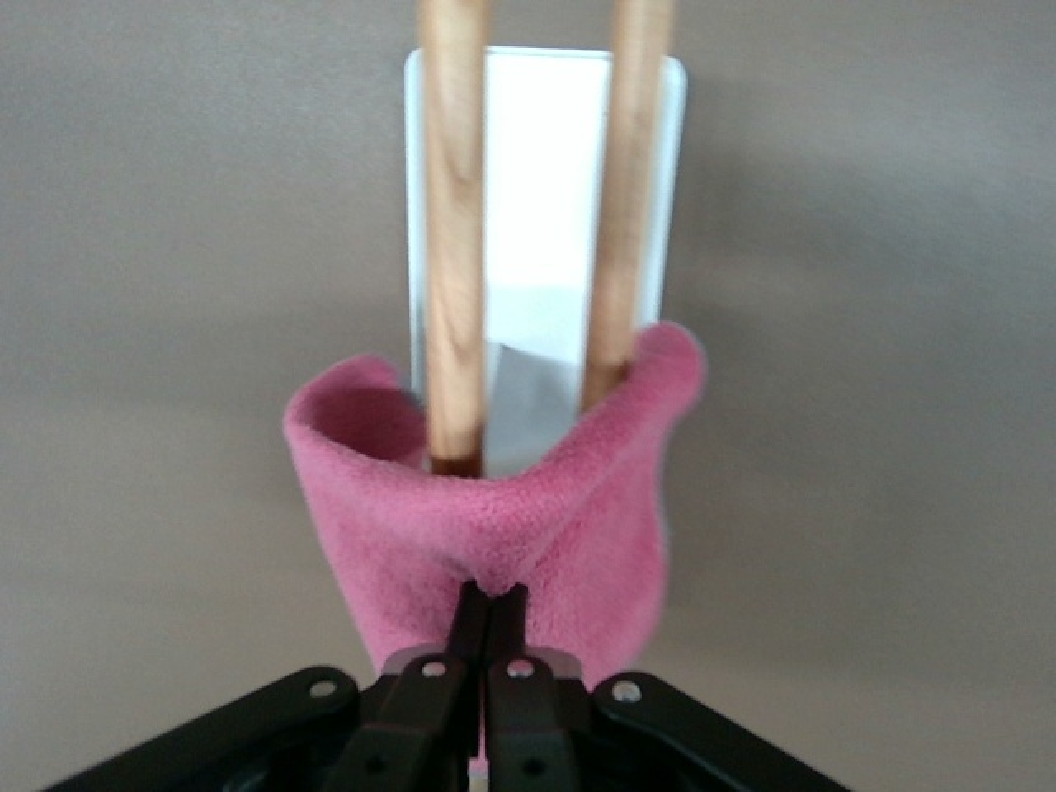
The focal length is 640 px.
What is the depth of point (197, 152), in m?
0.262
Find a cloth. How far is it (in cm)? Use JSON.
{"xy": [570, 528], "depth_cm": 16.1}
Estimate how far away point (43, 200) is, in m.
0.271
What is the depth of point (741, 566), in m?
0.329
